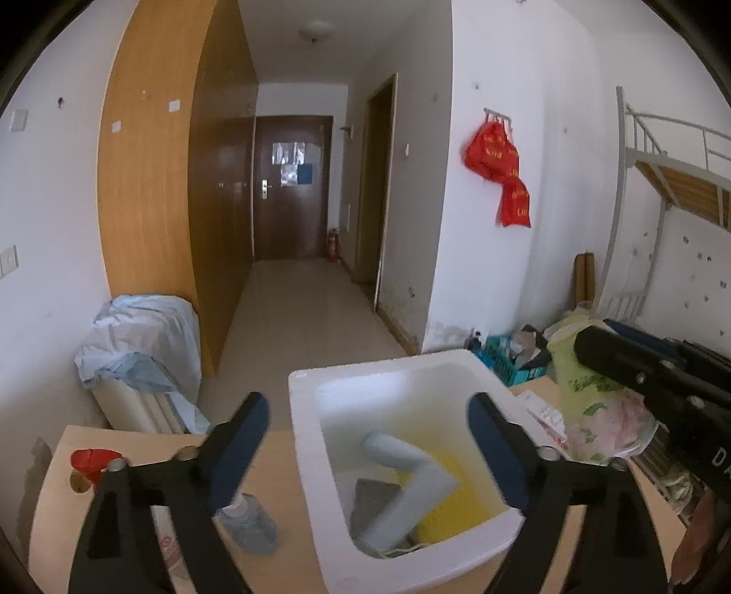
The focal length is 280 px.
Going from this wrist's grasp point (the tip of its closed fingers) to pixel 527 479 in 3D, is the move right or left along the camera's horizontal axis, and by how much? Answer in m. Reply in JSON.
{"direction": "right", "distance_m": 0.044}

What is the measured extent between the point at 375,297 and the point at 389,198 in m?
0.850

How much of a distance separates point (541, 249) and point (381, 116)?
1.822 metres

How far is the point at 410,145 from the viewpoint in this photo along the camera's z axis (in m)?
1.549

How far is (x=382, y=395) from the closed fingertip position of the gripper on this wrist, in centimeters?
11.3

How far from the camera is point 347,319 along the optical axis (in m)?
2.287

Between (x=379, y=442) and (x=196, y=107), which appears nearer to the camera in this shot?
(x=379, y=442)

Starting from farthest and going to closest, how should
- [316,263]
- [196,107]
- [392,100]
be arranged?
[316,263]
[392,100]
[196,107]

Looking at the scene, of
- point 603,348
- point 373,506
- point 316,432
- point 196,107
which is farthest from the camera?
point 196,107

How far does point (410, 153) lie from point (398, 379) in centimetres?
173.7

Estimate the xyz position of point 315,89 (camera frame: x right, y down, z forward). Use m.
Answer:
(-0.686, -3.003, 2.744)

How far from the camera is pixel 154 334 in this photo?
36.72 inches

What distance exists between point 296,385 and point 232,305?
87.01 inches

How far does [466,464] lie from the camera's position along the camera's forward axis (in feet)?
0.779

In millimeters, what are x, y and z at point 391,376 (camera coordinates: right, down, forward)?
(20, 50, 235)

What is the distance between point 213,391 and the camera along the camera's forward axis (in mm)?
1387

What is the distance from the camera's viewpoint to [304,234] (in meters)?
3.649

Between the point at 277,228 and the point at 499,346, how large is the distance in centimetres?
308.3

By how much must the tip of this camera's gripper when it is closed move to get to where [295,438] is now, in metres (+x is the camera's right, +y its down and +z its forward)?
(-0.045, 0.042, 0.034)

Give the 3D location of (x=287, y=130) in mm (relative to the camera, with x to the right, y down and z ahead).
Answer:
(-1033, -2413, 2942)

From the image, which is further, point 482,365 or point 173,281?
point 173,281

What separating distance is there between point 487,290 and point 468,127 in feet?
3.173

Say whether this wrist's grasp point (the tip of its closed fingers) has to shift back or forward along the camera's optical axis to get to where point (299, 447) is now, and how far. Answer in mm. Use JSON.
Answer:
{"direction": "forward", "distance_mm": 27}

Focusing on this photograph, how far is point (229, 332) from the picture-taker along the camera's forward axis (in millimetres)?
1957

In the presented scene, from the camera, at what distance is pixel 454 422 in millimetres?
254

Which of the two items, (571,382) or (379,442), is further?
(379,442)

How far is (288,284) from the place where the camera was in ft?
9.502
